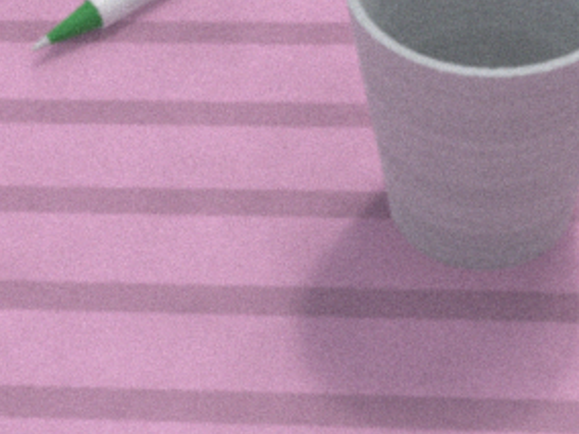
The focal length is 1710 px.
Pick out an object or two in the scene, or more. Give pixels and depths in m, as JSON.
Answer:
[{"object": "cup", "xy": [488, 7], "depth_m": 0.538}]

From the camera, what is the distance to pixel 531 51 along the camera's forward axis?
54.4 cm

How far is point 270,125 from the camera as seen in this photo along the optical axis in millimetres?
584

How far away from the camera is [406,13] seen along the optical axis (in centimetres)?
52.9

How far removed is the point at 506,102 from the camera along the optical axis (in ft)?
1.527
